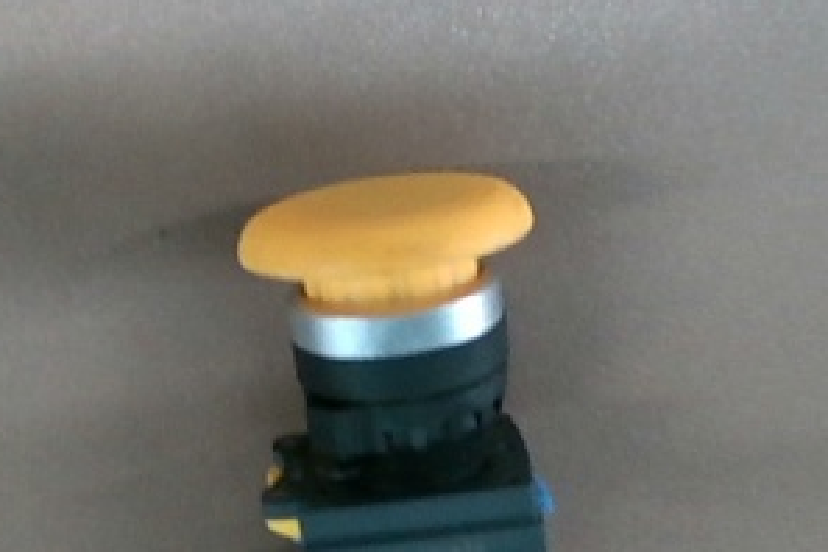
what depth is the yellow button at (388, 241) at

14.2 cm

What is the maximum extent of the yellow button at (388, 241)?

3.9 cm

